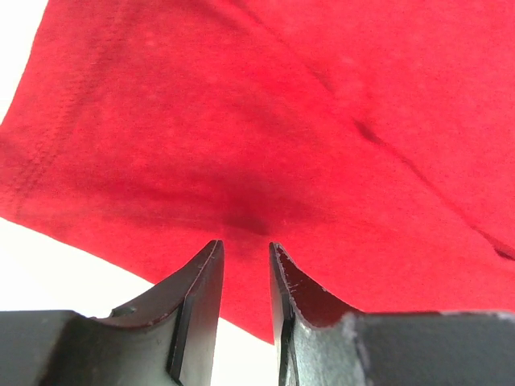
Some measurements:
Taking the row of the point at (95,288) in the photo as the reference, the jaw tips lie above it.
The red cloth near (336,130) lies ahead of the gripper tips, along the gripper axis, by 3.6 cm.
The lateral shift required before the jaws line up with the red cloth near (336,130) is 4.2 cm to the right.
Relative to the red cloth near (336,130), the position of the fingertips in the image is lower.
